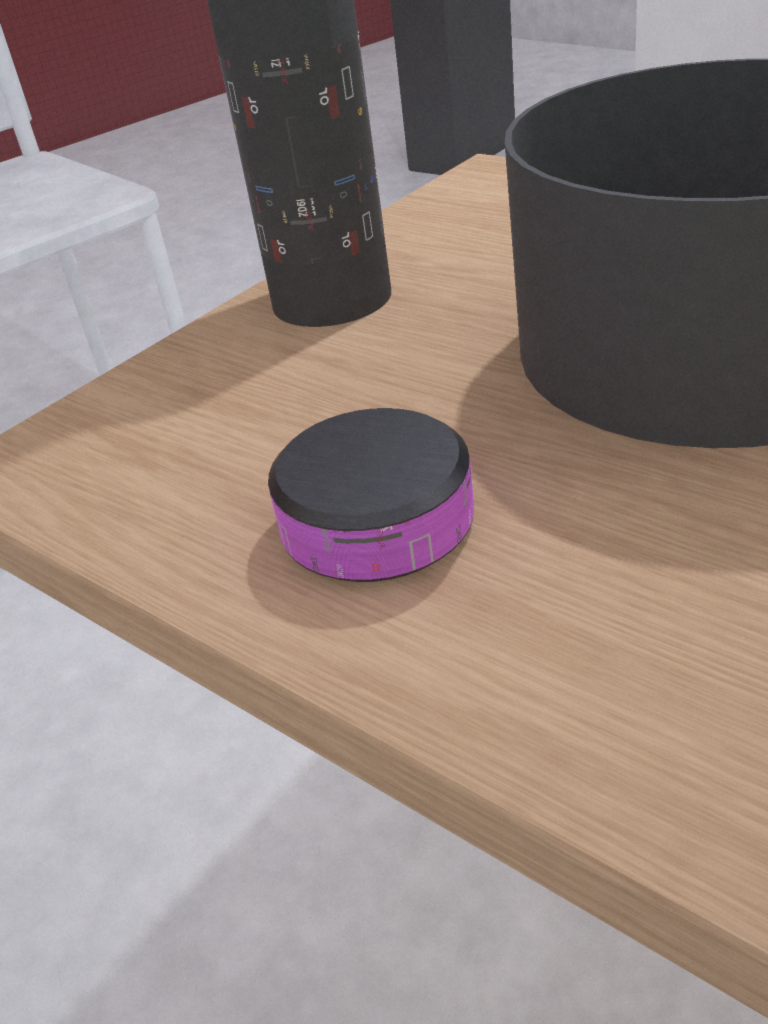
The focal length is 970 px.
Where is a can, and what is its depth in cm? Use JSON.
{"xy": [372, 494], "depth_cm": 38.3}
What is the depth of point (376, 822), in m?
1.062
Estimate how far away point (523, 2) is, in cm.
369.8
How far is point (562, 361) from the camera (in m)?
0.459
